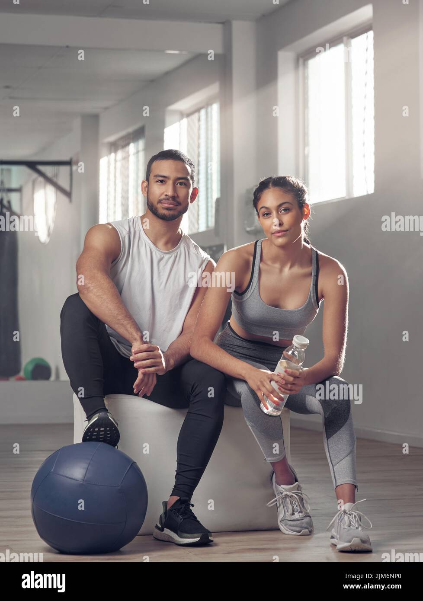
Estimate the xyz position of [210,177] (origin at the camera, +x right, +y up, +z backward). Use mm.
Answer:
(-8, 899, -6129)

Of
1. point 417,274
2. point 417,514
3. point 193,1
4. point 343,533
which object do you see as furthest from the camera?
point 193,1

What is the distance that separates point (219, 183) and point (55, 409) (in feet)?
6.58

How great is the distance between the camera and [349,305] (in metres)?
4.97

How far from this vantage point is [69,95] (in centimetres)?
601

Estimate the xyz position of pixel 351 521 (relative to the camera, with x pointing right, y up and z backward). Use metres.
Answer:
(0.35, -0.56, -2.11)

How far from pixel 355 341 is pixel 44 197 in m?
2.47

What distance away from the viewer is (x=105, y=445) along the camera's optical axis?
6.84ft

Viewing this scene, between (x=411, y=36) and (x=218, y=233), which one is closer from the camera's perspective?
(x=411, y=36)

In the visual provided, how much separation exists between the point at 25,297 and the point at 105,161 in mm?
1132

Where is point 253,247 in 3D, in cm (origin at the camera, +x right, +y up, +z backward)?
(12, 15, -242)

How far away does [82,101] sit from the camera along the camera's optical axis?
6.03 meters

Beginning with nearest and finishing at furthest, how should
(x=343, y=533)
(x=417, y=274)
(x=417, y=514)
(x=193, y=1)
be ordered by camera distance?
(x=343, y=533) < (x=417, y=514) < (x=417, y=274) < (x=193, y=1)

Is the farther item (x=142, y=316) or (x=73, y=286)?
(x=73, y=286)

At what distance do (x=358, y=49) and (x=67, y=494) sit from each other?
12.9 feet

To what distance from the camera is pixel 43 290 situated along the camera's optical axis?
5.89 meters

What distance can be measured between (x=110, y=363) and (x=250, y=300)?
430 millimetres

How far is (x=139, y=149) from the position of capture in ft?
19.6

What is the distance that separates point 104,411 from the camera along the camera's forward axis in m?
2.18

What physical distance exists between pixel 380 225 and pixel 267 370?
265cm

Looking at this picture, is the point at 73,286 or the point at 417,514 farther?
the point at 73,286

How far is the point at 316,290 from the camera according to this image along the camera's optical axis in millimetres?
2359

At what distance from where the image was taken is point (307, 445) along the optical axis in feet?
14.9
